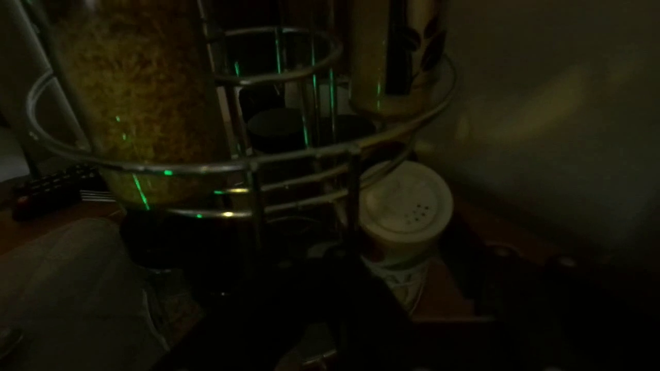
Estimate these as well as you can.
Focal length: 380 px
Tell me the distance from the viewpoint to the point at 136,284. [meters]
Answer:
0.269 m
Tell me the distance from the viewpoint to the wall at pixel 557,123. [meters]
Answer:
0.286 m
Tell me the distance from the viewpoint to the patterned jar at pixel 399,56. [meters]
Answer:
0.170 m
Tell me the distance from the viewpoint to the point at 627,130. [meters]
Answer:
0.255 m
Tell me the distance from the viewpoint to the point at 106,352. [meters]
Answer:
0.229 m
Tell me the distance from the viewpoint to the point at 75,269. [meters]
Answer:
0.282 m
